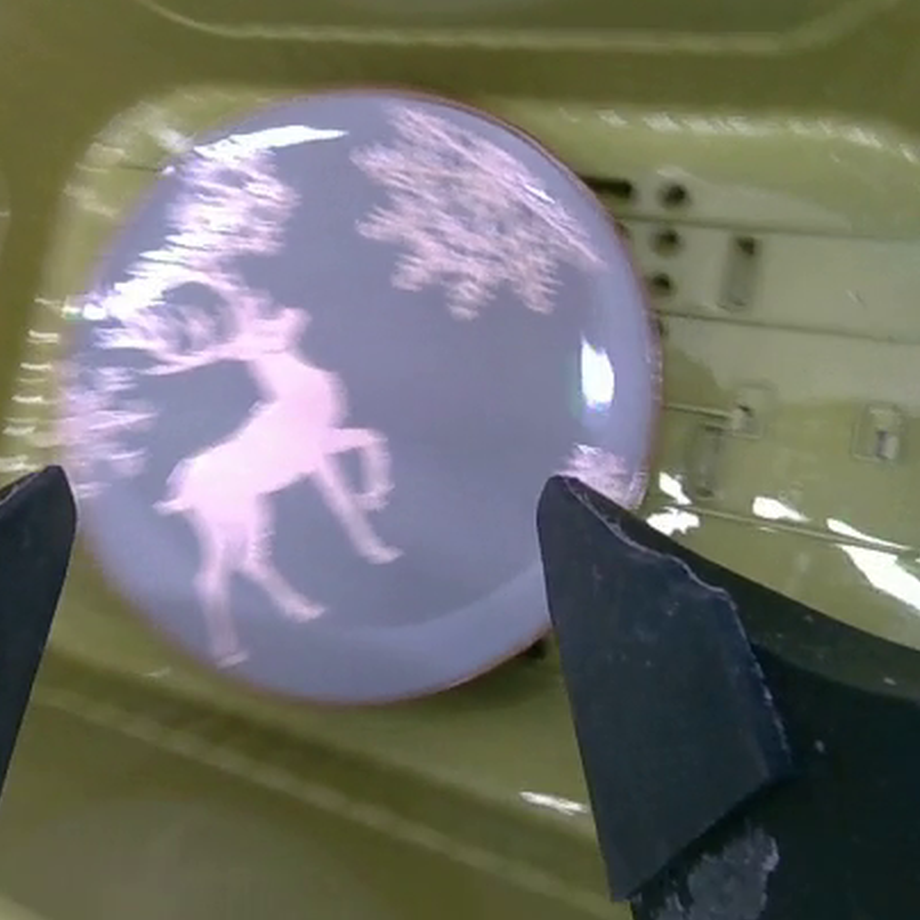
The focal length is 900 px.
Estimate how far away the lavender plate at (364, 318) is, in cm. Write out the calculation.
Physical size ≈ 19.9 cm
Opposite edges: (179, 642), (536, 145)
Size in pixels = √((536 - 179)² + (642 - 145)²) = 612 px
Distance = focal length × physical size / size in pixels = 900 × 19.9 / 612 = 29.3 cm
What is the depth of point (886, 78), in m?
0.256
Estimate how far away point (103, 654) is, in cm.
34.6
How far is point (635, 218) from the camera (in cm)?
30.9
